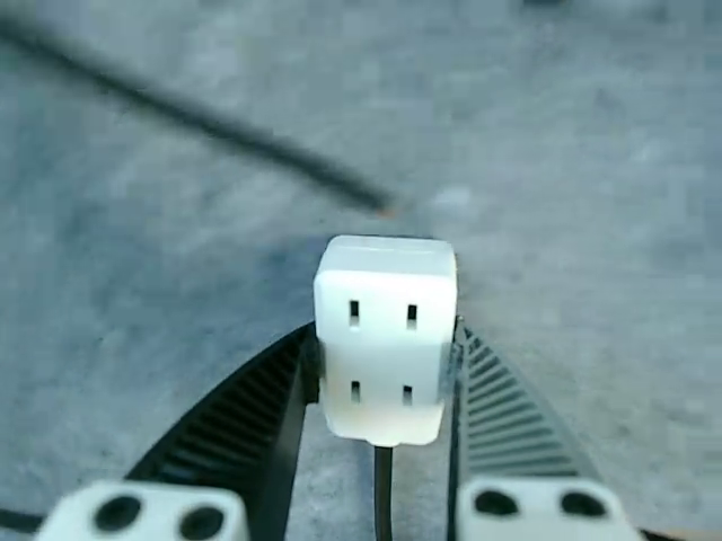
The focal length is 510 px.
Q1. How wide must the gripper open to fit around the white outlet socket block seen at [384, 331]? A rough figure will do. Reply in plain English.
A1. Around 3 cm, I'd say.

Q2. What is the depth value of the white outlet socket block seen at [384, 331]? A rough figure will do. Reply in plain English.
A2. The depth is 13 cm.

